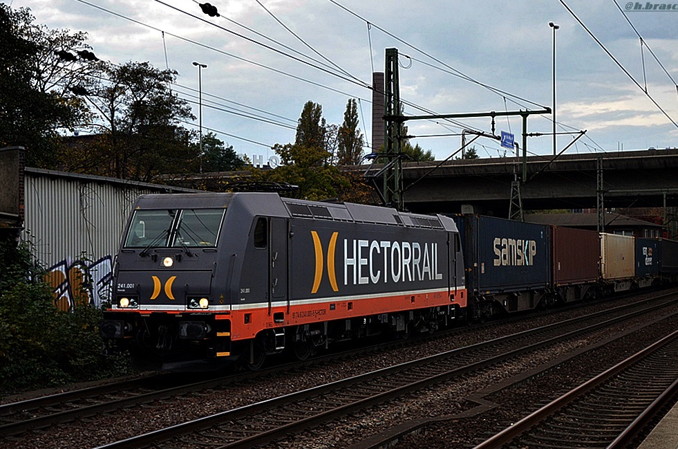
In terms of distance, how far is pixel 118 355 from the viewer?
15321 millimetres

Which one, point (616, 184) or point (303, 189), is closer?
point (303, 189)

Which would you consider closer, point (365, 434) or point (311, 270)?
point (365, 434)

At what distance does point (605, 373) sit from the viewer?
574 inches

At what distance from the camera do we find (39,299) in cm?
1526

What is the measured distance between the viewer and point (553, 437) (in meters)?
10.2

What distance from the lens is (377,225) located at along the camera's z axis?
1854cm

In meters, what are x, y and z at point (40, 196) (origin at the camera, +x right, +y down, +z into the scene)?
(-6.59, -0.63, 17.65)

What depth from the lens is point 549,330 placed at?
2383cm

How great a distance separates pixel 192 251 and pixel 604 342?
38.7 feet

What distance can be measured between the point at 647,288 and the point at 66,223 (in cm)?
4736

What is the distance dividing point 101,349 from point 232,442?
21.2 feet

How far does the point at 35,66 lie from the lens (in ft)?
106

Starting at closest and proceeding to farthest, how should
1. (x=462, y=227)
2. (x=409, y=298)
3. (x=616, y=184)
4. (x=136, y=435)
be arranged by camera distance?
(x=136, y=435)
(x=409, y=298)
(x=462, y=227)
(x=616, y=184)

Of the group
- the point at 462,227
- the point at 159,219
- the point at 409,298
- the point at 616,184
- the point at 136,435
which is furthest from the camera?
the point at 616,184

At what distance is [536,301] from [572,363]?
1498cm

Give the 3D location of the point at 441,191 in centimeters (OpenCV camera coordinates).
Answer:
(685, -218, 5340)

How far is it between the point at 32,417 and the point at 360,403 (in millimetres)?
4561

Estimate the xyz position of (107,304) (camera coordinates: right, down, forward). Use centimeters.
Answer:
(-476, 163, 1642)

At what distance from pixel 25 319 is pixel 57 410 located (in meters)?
3.47

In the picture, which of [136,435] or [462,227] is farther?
[462,227]

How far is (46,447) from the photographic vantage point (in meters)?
9.34

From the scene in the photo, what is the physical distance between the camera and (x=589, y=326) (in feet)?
81.6
